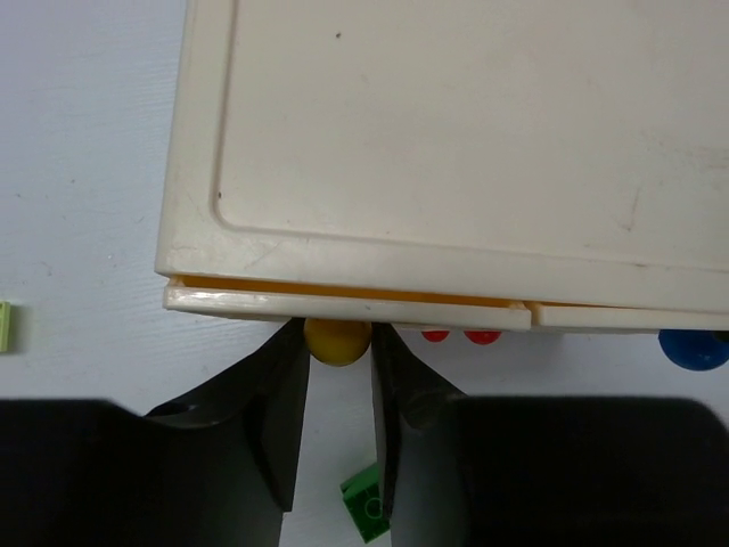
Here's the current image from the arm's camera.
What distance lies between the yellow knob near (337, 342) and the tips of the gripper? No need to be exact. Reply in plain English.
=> Straight-line range from the fingertips to the yellow knob near (337, 342): 1 in.
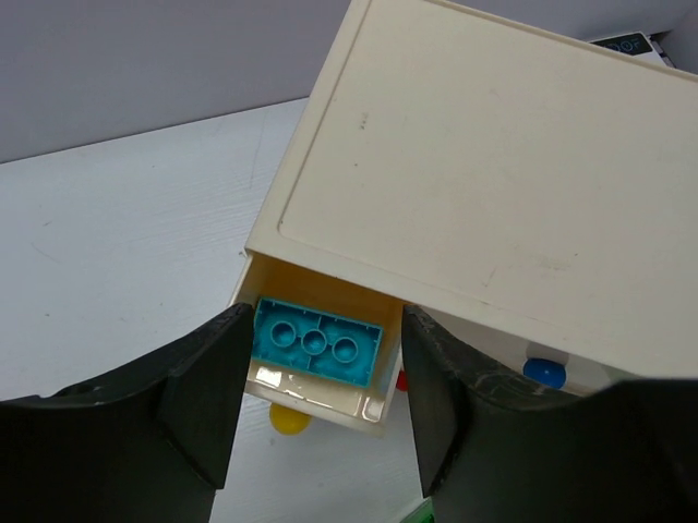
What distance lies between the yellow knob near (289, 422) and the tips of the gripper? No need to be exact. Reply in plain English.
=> Straight-line range from the fingertips to the yellow knob near (289, 422): 3 in.
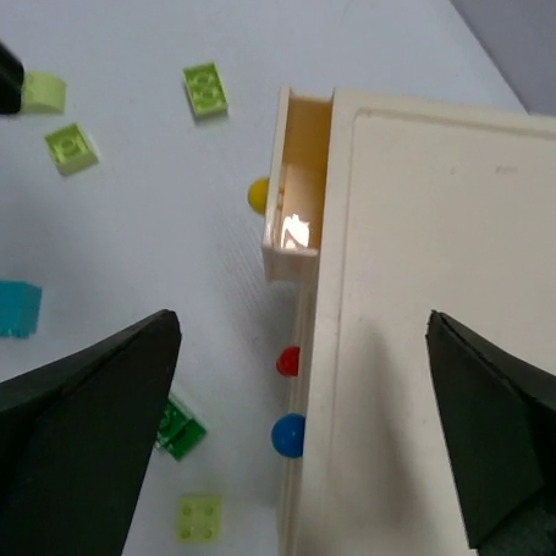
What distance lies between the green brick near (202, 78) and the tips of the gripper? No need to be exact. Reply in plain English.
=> Straight-line range from the fingertips to the green brick near (202, 78): 15 in.
